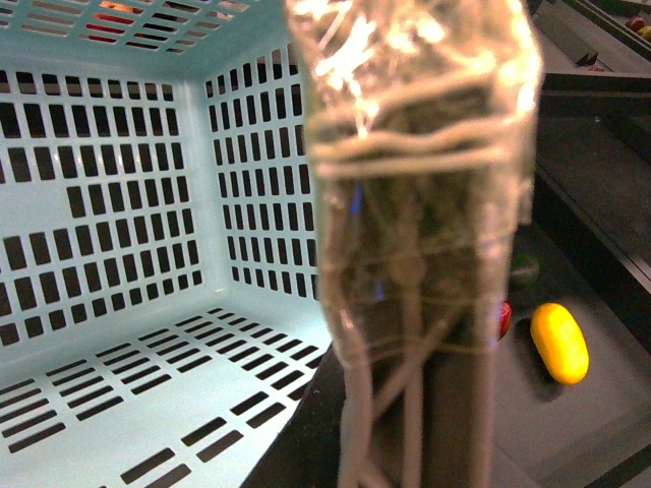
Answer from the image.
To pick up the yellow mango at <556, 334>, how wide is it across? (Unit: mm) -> Maybe 72 millimetres.
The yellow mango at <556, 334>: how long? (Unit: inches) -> Roughly 4.9 inches at its longest.
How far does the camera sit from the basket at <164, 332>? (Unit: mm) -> That's 329 millimetres.
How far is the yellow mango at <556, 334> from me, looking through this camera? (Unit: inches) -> It's 24.8 inches away.
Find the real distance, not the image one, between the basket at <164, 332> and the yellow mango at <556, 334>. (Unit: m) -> It comes to 0.582 metres.
